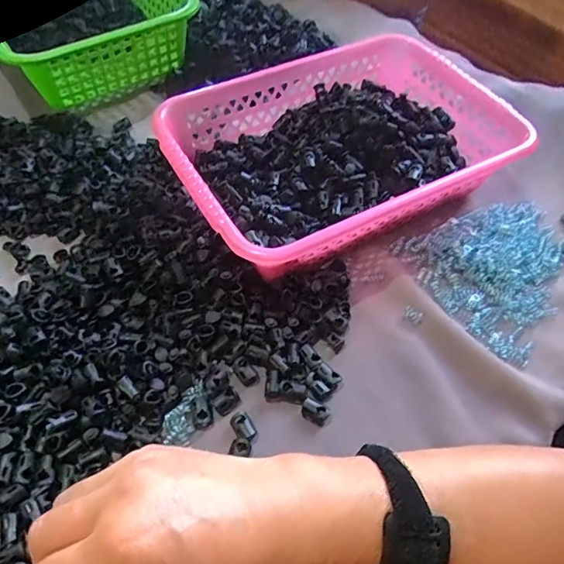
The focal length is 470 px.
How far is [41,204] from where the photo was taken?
1.474 feet

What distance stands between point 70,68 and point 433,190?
391 millimetres

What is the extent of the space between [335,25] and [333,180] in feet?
1.268

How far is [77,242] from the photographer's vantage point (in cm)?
43.1

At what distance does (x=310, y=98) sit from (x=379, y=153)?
102 millimetres

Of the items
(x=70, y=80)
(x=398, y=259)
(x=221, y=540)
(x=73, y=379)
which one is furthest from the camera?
(x=70, y=80)

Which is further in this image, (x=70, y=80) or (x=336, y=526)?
(x=70, y=80)

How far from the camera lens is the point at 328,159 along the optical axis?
1.524 feet

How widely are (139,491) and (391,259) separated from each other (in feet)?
0.999

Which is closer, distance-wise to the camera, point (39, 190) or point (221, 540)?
point (221, 540)

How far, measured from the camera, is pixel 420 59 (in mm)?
517

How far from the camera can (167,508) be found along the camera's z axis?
0.207 metres

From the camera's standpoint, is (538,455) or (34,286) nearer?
(538,455)

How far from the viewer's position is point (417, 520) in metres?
0.243

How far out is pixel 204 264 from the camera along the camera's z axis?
398mm

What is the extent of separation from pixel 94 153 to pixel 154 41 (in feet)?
0.507

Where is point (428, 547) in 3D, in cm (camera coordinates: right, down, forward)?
(7.4, 13.4, 24.0)

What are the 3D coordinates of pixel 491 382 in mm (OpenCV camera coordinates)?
(162, 77, 367)

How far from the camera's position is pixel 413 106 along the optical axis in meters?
0.513

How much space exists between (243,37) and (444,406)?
477mm

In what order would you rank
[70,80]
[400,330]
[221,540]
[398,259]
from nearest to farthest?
[221,540] < [400,330] < [398,259] < [70,80]

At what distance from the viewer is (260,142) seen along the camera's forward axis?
1.579ft

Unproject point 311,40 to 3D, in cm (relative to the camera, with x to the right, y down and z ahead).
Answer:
(3.7, -30.9, 60.8)
